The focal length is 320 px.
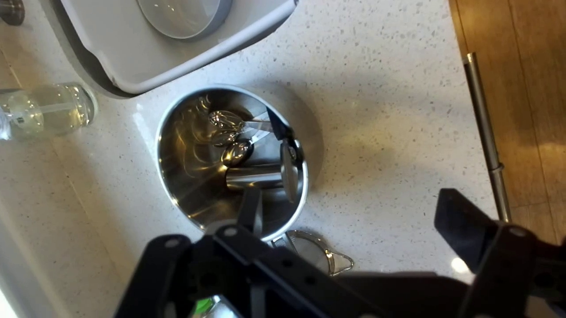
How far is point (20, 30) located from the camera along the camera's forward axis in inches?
18.97

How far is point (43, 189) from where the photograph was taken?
519 millimetres

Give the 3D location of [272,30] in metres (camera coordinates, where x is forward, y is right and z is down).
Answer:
(0.399, -0.016, -0.160)

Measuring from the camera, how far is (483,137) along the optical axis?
0.334 metres

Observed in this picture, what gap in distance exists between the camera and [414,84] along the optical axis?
13.18 inches

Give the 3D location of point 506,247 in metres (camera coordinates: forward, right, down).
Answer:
(0.100, 0.068, 0.027)

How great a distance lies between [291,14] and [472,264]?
0.310 meters

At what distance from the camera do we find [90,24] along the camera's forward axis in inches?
18.96

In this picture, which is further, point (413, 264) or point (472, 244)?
point (413, 264)

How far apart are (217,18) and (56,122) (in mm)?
292

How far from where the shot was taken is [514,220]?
118.8 cm

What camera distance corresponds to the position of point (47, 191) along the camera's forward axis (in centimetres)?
52.3

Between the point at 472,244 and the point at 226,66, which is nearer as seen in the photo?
the point at 472,244

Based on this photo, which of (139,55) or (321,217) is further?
(139,55)

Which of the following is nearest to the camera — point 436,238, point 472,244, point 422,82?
point 472,244

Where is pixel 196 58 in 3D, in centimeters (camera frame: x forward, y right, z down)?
(43.5, -11.9, -13.7)

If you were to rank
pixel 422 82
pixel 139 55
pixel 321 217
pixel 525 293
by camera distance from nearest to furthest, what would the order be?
1. pixel 525 293
2. pixel 422 82
3. pixel 321 217
4. pixel 139 55

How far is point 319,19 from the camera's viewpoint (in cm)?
34.6

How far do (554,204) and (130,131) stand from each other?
134.5 cm

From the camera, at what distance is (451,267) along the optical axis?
38.3 centimetres

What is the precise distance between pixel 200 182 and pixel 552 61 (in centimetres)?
116.0

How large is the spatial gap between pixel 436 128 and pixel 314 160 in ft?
0.435

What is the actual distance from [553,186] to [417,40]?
113.2 cm
